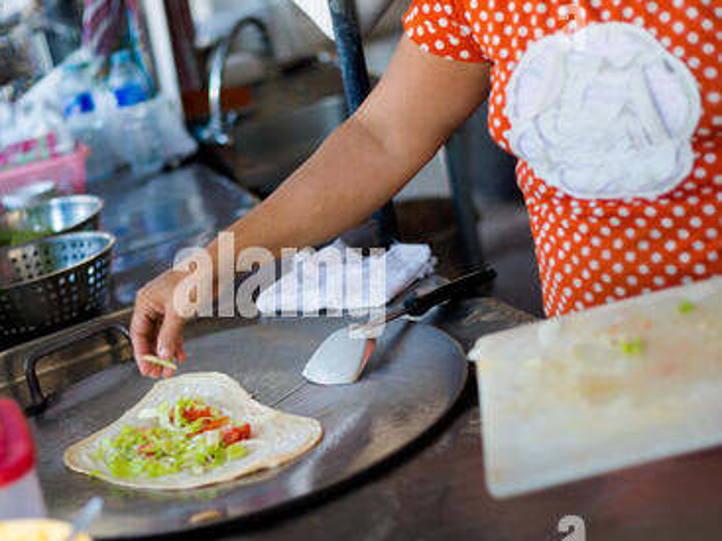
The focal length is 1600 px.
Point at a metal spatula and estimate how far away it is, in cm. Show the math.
Pixel: (364, 335)
Opposite edges: (305, 378), (492, 270)
Span in the image = √((492 - 305)² + (378 - 270)²) = 216 px
Real span ≈ 25.4 cm
Depth = focal length · real span / span in the image = 1600 · 25.4 / 216 = 188.1 cm
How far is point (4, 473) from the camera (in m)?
1.31
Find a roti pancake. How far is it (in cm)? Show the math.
Pixel: (221, 398)
Opposite edges: (65, 451), (319, 423)
Span in the image = √((319 - 65)² + (451 - 423)²) = 256 px
Real span ≈ 29.1 cm
Depth = focal length · real span / span in the image = 1600 · 29.1 / 256 = 181.9 cm
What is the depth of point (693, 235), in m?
1.80
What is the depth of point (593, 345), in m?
1.54
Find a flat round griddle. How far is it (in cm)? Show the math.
Pixel: (276, 382)
Opposite edges: (40, 477), (465, 366)
Span in the image = √((465 - 40)² + (477 - 366)²) = 439 px
Real span ≈ 49.6 cm
Depth = focal length · real span / span in the image = 1600 · 49.6 / 439 = 180.8 cm
